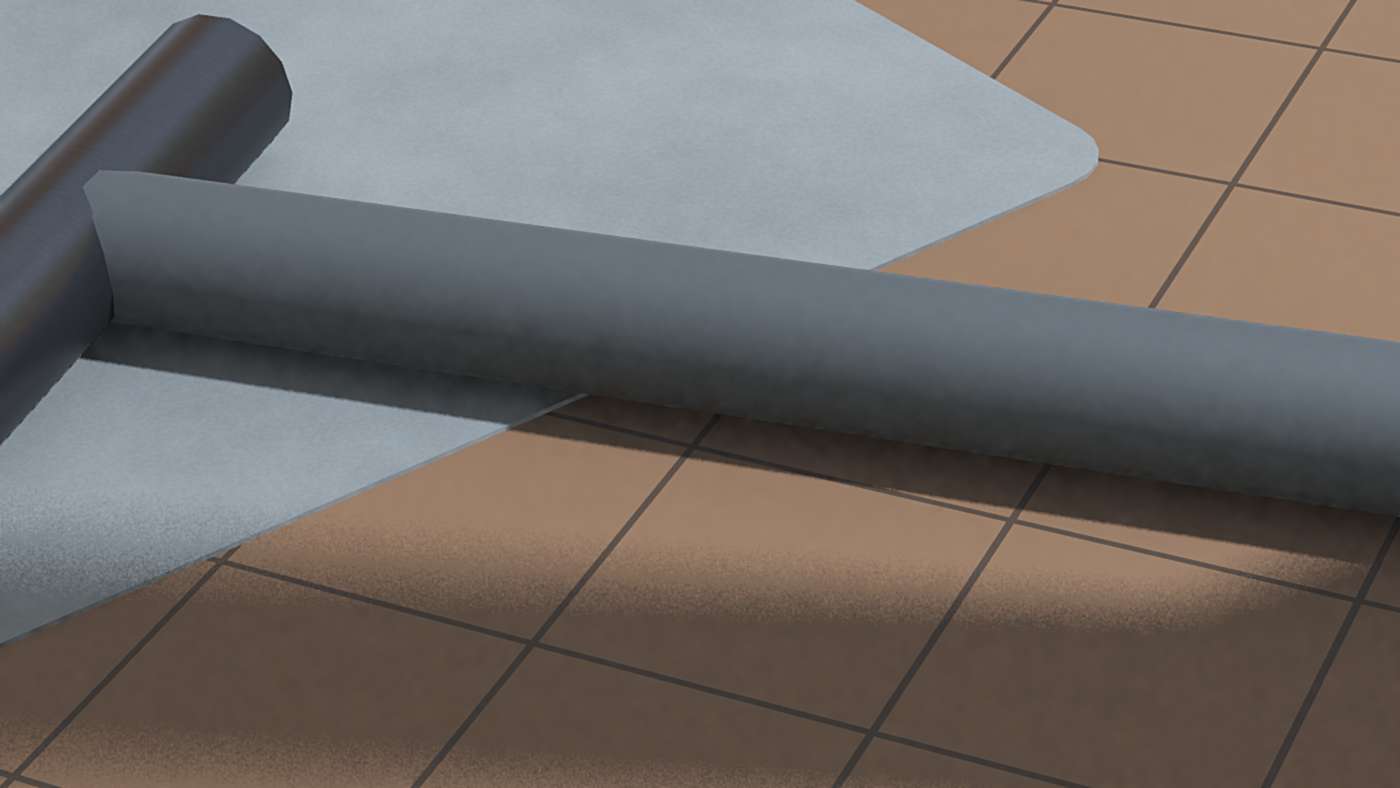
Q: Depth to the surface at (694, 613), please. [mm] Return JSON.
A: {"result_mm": 461}
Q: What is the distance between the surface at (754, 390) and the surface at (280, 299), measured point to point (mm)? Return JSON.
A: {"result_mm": 78}
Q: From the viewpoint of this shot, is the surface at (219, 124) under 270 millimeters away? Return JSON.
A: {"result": false}
